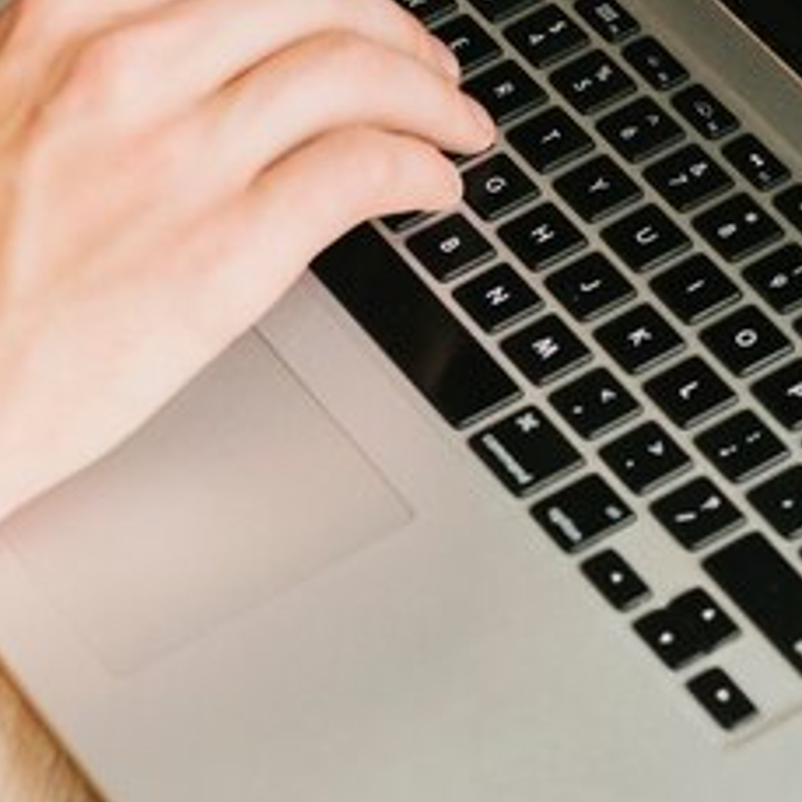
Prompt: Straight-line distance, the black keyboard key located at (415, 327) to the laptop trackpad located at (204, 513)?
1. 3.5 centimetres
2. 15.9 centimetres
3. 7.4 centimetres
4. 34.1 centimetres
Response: 3. 7.4 centimetres

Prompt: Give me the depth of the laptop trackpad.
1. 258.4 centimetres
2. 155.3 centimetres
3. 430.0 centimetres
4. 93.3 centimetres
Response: 4. 93.3 centimetres

